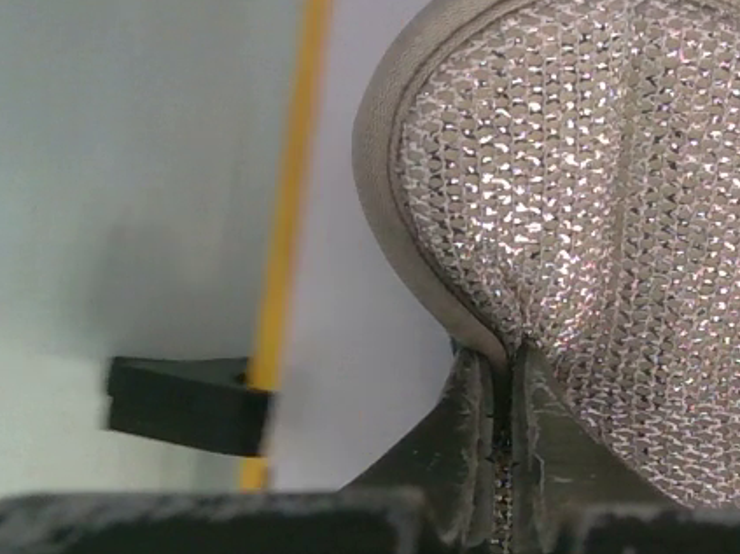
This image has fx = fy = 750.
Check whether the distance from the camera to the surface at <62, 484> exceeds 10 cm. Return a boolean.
True
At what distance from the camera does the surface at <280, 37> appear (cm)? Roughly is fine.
Around 17 cm.
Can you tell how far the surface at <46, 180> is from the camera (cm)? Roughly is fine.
I'd say 16 cm.
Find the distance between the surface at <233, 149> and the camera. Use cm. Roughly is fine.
That's 18 cm.
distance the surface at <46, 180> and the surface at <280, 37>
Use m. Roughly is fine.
It's about 0.05 m.
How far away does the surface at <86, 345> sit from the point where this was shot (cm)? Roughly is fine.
Its depth is about 17 cm.
